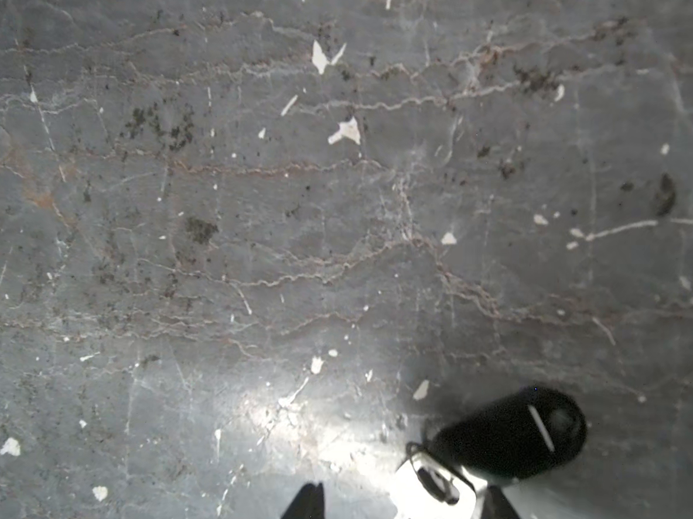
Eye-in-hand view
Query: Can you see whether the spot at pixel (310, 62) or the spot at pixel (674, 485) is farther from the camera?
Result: The spot at pixel (310, 62).
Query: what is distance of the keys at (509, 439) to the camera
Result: Around 110 millimeters.
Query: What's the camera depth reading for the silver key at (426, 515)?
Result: Around 119 millimeters.
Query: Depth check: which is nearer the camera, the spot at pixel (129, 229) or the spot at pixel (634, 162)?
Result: The spot at pixel (634, 162).
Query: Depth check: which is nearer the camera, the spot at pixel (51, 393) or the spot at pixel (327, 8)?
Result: The spot at pixel (327, 8).
